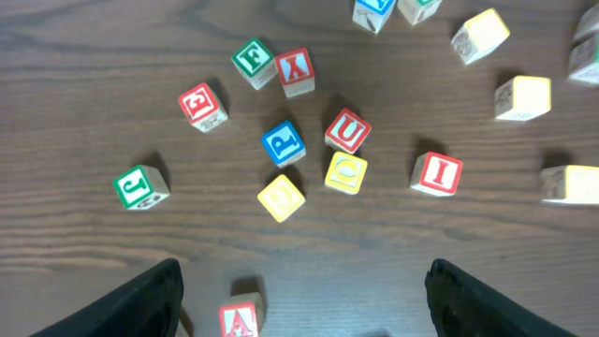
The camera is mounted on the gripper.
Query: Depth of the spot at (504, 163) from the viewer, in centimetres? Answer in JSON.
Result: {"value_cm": 28.2}
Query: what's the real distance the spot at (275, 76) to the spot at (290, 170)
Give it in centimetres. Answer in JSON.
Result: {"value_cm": 9.7}
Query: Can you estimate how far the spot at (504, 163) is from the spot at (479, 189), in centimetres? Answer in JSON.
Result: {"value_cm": 3.5}
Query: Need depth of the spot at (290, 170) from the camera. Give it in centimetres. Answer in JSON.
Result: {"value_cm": 29.3}
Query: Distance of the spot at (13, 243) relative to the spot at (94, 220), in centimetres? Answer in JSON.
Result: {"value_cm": 8.4}
